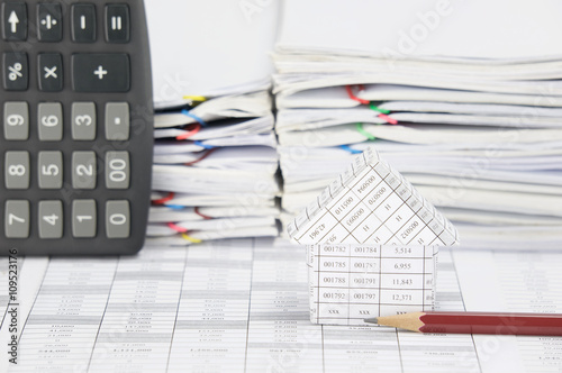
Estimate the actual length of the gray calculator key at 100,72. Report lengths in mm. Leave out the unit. 22
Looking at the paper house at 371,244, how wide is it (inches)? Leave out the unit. 2.2
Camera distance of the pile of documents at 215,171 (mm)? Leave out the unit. 489
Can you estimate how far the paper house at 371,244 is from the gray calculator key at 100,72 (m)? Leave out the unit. 0.128
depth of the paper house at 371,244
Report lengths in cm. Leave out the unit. 42.7
